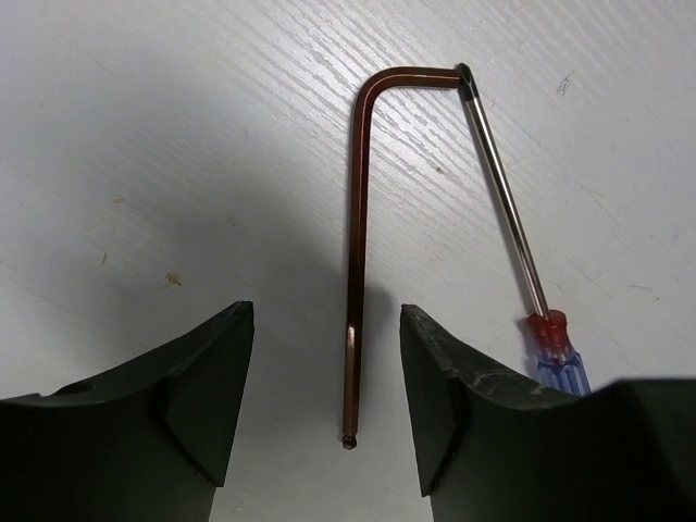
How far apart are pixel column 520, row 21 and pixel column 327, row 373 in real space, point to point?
0.143 m
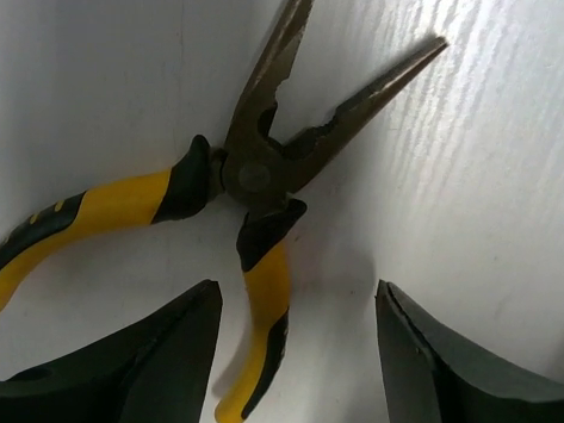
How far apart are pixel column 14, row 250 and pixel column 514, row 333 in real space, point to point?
0.169 m
